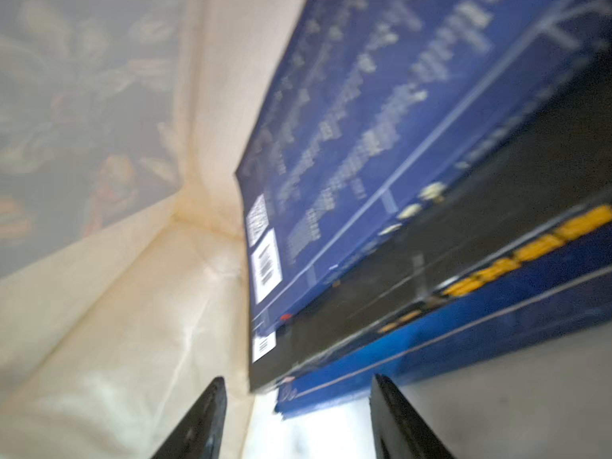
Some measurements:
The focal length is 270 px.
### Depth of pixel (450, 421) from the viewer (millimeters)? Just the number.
98

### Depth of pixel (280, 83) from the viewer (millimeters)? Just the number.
157

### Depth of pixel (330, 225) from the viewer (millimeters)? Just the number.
107

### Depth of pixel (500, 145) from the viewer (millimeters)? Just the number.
64

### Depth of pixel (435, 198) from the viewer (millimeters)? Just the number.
76

